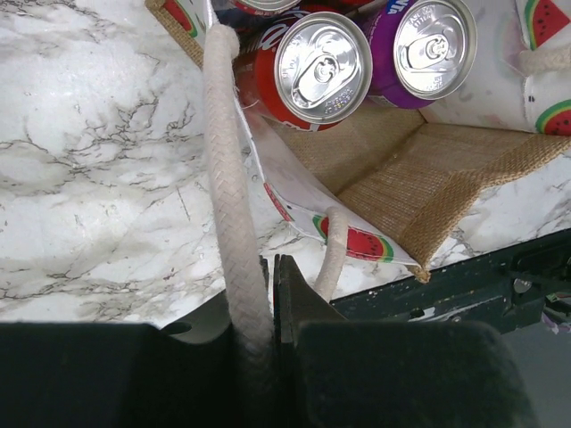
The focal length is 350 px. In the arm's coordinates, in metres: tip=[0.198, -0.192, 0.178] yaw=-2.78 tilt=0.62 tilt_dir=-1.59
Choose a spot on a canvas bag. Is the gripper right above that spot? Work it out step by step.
Canvas bag: at (405, 176)
Going straight down, the gripper lands at: (229, 185)
Offset right in the image ≈ 0.111 m
Offset up in the image ≈ 0.018 m
Image right, in the arm's axes = (cos(yaw), sin(yaw)) = (cos(-2.78), sin(-2.78)) = (-0.935, -0.354)
Image up, in the arm's axes = (-sin(yaw), cos(yaw)) = (0.354, -0.935)
Move = offset right × image right + offset up × image up = 0.111 × (-0.935, -0.354) + 0.018 × (0.354, -0.935) = (-0.097, -0.056) m
New position = tip + move = (0.198, -0.192) + (-0.097, -0.056) = (0.101, -0.248) m
Distance to move = √((-0.097)² + (-0.056)²) = 0.112 m
Lined up (within 0.02 m)? 0.112 ≥ 0.02, so no
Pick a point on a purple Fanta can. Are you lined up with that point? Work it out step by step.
Purple Fanta can: at (421, 39)
Going straight down, the gripper lands at: (229, 185)
Offset right in the image ≈ 0.095 m
Offset up in the image ≈ 0.098 m
Image right, in the arm's axes = (cos(yaw), sin(yaw)) = (cos(-2.78), sin(-2.78)) = (-0.935, -0.354)
Image up, in the arm's axes = (-sin(yaw), cos(yaw)) = (0.354, -0.935)
Move = offset right × image right + offset up × image up = 0.095 × (-0.935, -0.354) + 0.098 × (0.354, -0.935) = (-0.054, -0.125) m
New position = tip + move = (0.198, -0.192) + (-0.054, -0.125) = (0.144, -0.317) m
Distance to move = √((-0.054)² + (-0.125)²) = 0.136 m
Lined up (within 0.02 m)? 0.136 ≥ 0.02, so no
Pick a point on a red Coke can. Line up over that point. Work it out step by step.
Red Coke can: at (304, 71)
Going straight down, the gripper lands at: (229, 185)
Offset right in the image ≈ 0.029 m
Offset up in the image ≈ 0.080 m
Image right, in the arm's axes = (cos(yaw), sin(yaw)) = (cos(-2.78), sin(-2.78)) = (-0.935, -0.354)
Image up, in the arm's axes = (-sin(yaw), cos(yaw)) = (0.354, -0.935)
Move = offset right × image right + offset up × image up = 0.029 × (-0.935, -0.354) + 0.080 × (0.354, -0.935) = (0.001, -0.085) m
New position = tip + move = (0.198, -0.192) + (0.001, -0.085) = (0.199, -0.277) m
Distance to move = √(0.001² + (-0.085)²) = 0.085 m
Lined up to begin with (within 0.02 m)? 0.085 ≥ 0.02, so no
